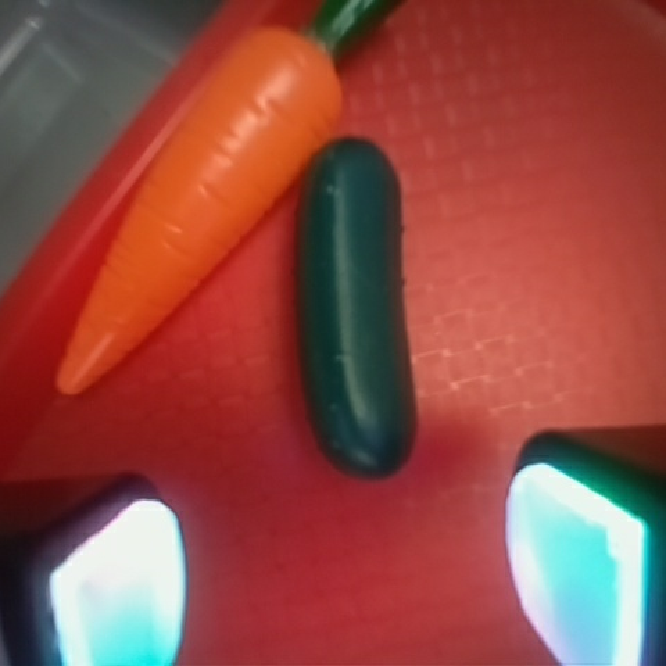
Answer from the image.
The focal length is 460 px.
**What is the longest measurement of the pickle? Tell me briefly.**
About 7.1 cm, I think.

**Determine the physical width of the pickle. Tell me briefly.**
About 2.2 cm.

